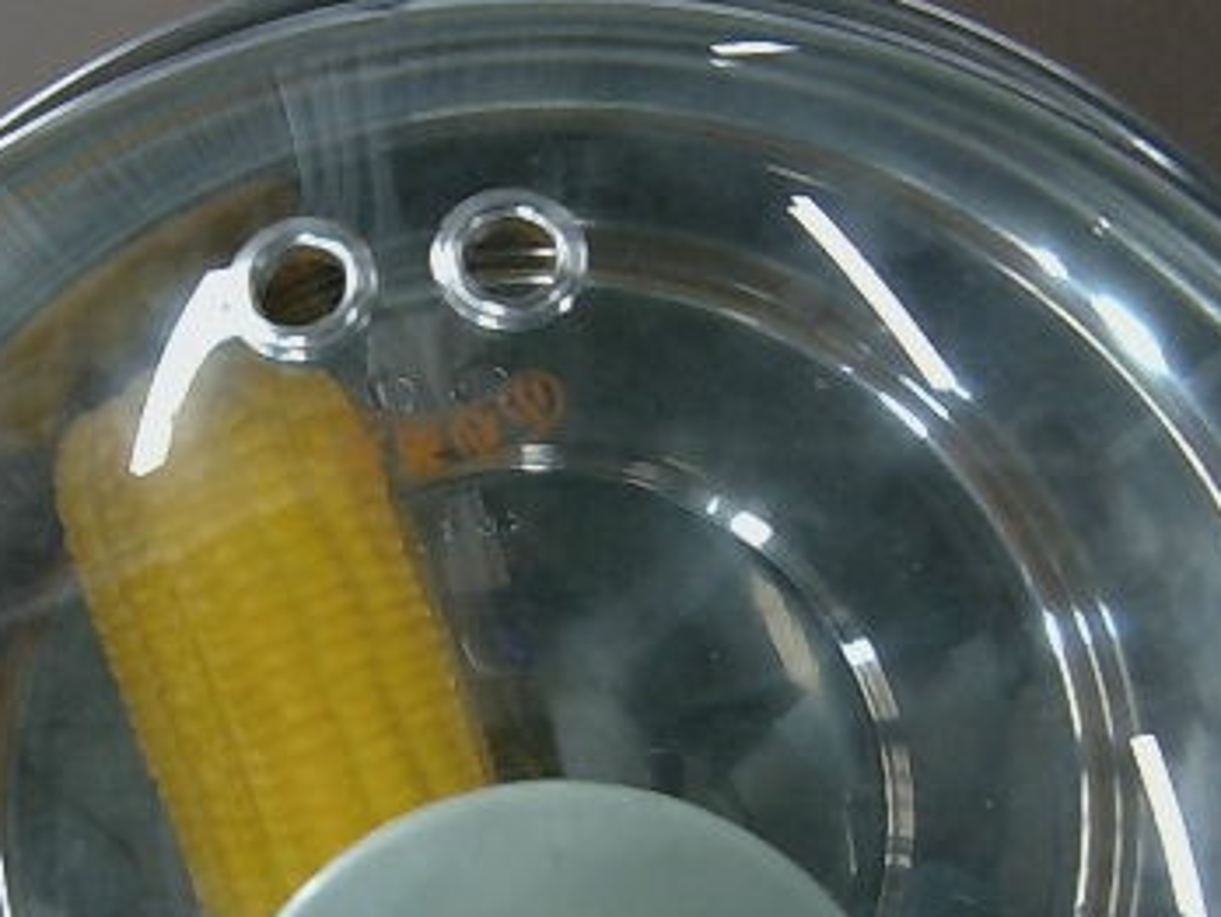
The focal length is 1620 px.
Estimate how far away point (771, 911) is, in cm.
15.2
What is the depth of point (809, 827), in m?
0.270
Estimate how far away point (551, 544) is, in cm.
24.2
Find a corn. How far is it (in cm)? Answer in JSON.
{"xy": [267, 649], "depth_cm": 22.4}
